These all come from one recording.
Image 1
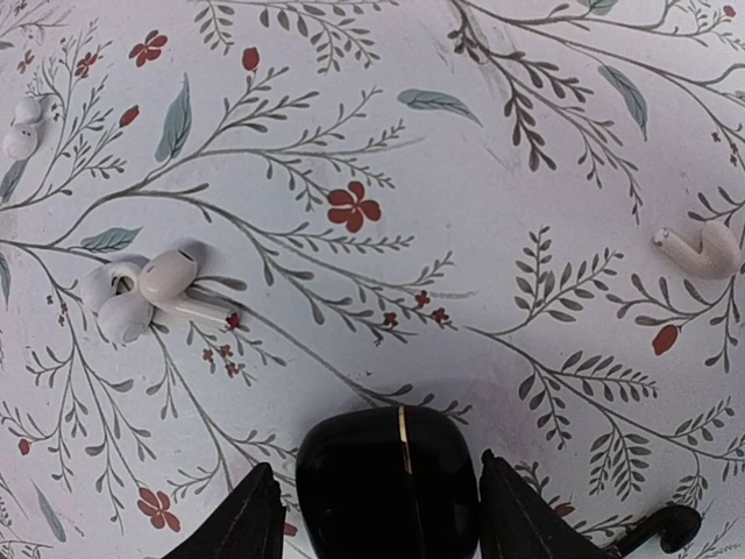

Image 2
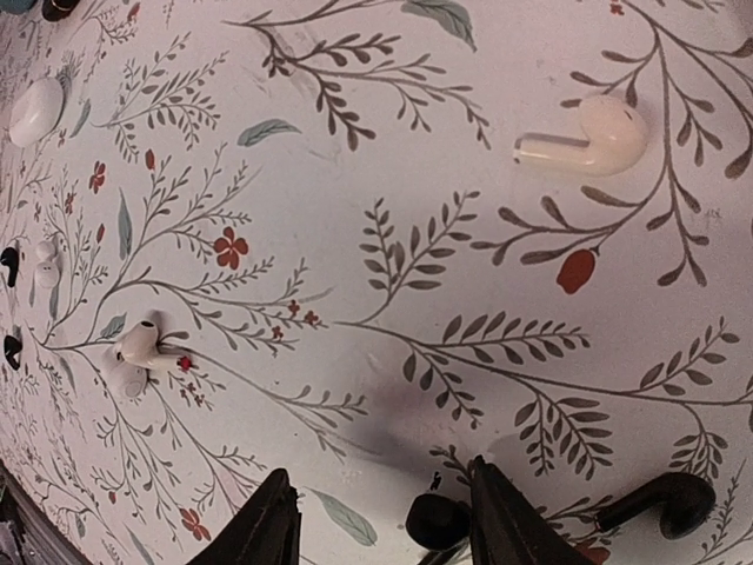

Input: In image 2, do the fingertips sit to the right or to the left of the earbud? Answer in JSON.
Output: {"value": "left"}
